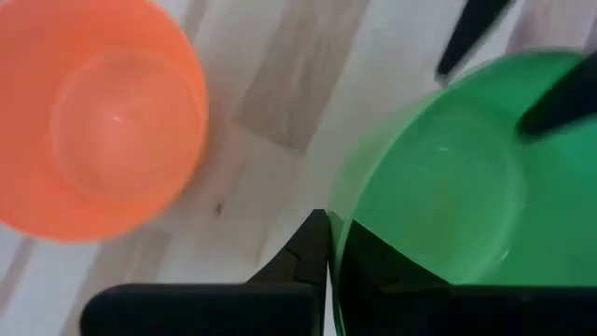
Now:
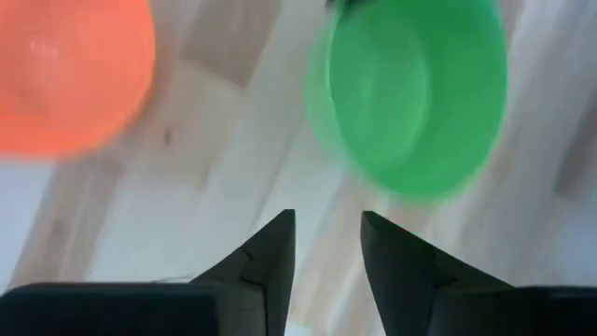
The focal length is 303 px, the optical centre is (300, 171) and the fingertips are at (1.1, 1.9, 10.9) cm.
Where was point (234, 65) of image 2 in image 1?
[291, 129]
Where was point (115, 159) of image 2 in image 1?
[164, 231]
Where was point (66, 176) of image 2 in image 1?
[113, 250]
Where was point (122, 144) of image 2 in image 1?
[172, 215]
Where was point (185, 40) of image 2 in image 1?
[240, 105]
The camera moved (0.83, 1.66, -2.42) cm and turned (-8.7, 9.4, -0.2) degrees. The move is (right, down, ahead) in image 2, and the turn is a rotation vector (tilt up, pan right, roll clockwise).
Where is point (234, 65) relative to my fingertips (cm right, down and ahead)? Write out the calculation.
Match in image 1: (291, 129)
Lens distortion: small
Corrected for the turn = (291, 129) rotated by (8.7, -9.4, 0.2) degrees = (240, 79)
Disparity in y = 79 - 65 = 14 px
Pixels from centre = 79 - 171 = -92 px
Depth = (focal length × move down - pixels from centre × move ahead) / disparity = (303 × 1.66 - (-92) × (-2.42)) / 14 = (502.98 - 222.64) / 14 = 280.34 / 14 = 20.0 cm
Right of the camera = (x - centre x) × depth / focal length = (234 - 300) × 20.0 / 303 = -4.4 cm
Down from the camera = (y - centre y) × depth / focal length = (65 - 171) × 20.0 / 303 = -7.0 cm
Offset = (right, down, depth) - fingertips = (-4.4, -7.0, 20.0) - (1.1, 1.9, 10.9) = (-5.5, -8.9, 9.1) cm
Would closing now pinch that exact spot? no
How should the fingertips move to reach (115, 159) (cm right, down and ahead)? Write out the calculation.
Match in image 1: (164, 231)
Lens distortion: small
Corrected for the turn = (164, 231) rotated by (8.7, -9.4, 0.2) degrees = (102, 187)
Disparity in y = 187 - 159 = 28 px
Pixels from centre = 187 - 171 = 16 px
Depth = (focal length × move down - pixels from centre × move ahead) / disparity = (303 × 1.66 - 16 × (-2.42)) / 28 = (502.98 - (-38.72)) / 28 = 541.7 / 28 = 19.3 cm
Right of the camera ≈ -11.9 cm
Down from the camera ≈ -0.8 cm
Offset = (right, down, depth) - fingertips = (-11.9, -0.8, 19.3) - (1.1, 1.9, 10.9) = (-13.0, -2.7, 8.4) cm
Would closing now pinch that exact spot? no
